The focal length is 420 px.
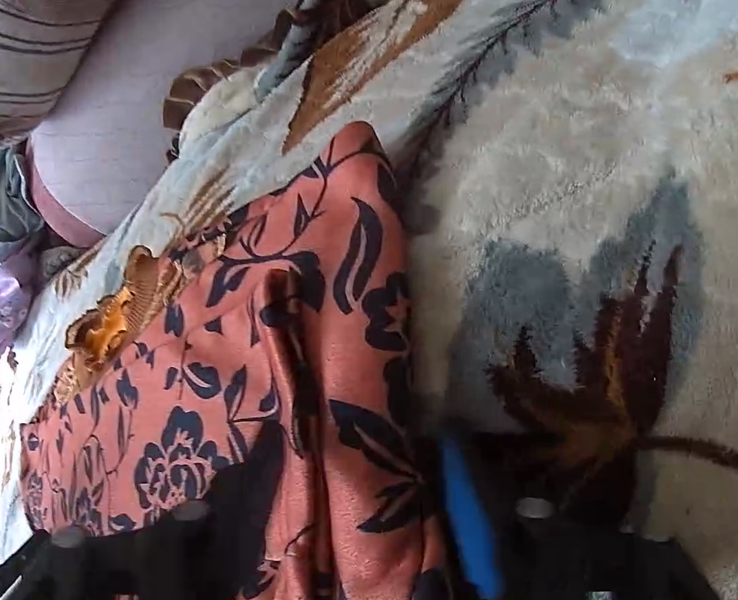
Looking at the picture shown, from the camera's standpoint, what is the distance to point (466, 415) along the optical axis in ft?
0.380

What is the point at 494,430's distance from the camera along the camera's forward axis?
0.356 feet

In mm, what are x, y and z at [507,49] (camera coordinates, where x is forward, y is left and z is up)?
(161, -63, 114)

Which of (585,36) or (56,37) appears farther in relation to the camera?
(56,37)

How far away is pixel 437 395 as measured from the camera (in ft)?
0.407

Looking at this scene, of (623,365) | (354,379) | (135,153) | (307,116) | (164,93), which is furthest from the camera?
(135,153)

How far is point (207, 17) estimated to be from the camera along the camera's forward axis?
0.981ft

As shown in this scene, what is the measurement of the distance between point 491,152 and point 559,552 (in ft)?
0.423

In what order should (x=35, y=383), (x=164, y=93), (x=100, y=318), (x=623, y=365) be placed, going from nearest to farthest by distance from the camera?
(x=623, y=365), (x=100, y=318), (x=164, y=93), (x=35, y=383)

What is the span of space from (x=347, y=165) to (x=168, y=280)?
150 millimetres

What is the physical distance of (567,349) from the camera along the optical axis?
0.337 ft

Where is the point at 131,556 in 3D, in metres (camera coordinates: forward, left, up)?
(0.062, 0.047, -0.051)

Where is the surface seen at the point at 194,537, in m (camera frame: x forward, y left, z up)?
(0.072, 0.036, -0.049)

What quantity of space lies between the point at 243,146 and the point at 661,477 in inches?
11.90

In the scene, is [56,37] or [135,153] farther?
[135,153]

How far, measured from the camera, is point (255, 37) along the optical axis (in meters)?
0.309

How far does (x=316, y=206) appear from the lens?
6.41 inches

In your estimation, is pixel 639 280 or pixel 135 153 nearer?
pixel 639 280

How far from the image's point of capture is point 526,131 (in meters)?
0.136

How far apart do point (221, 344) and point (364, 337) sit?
0.074 m

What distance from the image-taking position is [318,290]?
144mm

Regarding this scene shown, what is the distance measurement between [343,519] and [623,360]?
0.279 feet

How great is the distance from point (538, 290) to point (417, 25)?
0.199 meters
